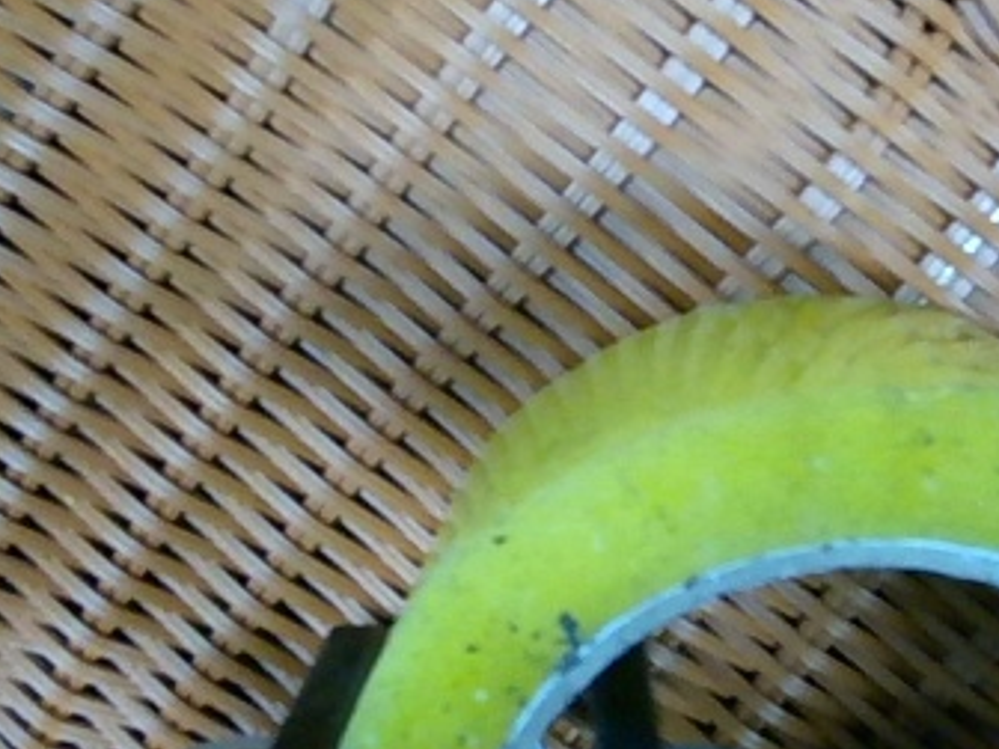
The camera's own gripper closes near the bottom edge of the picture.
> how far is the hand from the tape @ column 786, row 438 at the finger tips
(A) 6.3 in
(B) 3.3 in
(B)
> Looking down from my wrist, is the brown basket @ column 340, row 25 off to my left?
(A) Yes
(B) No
(A)
